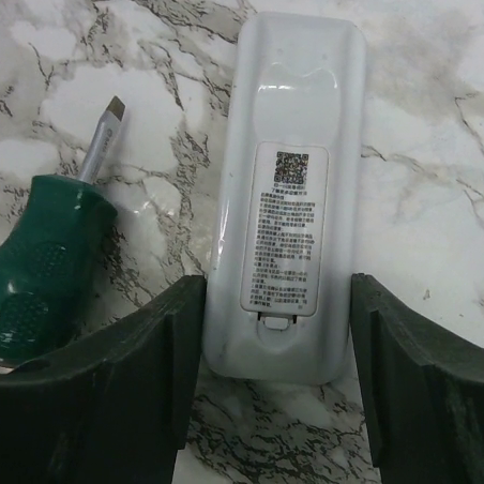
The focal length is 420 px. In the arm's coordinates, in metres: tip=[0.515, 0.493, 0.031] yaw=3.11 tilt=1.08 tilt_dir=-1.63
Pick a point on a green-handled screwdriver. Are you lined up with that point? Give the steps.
Green-handled screwdriver: at (27, 296)
Where the gripper would land if lowered straight down: (278, 284)
Error right in the picture ≈ -0.075 m
Error up in the picture ≈ -0.004 m
Picture right, in the arm's axes = (cos(yaw), sin(yaw)) = (cos(3.11), sin(3.11)) = (-1.000, 0.032)
Picture up, in the arm's axes = (-sin(yaw), cos(yaw)) = (-0.032, -1.000)
Move = error right · picture right + error up · picture up = -0.075 · (-1.000, 0.032) + (-0.004) · (-0.032, -1.000) = (0.075, 0.002) m
Target = tip + move = (0.515, 0.493) + (0.075, 0.002) = (0.590, 0.495) m
Distance to move = √(0.075² + 0.002²) = 0.075 m
Lined up (within 0.02 m)? 0.075 ≥ 0.02, so no
